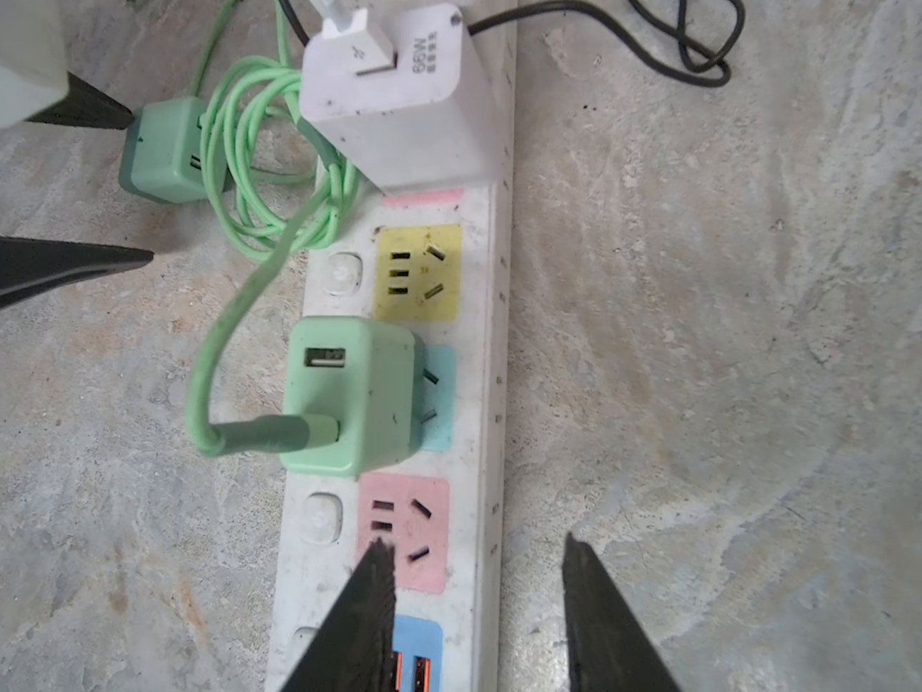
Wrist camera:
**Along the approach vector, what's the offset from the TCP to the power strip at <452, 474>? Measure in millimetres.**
About 59 mm along the axis.

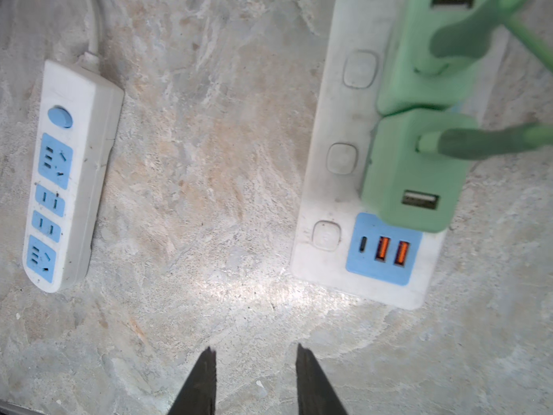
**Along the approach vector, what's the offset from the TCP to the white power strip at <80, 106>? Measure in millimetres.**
About 151 mm along the axis.

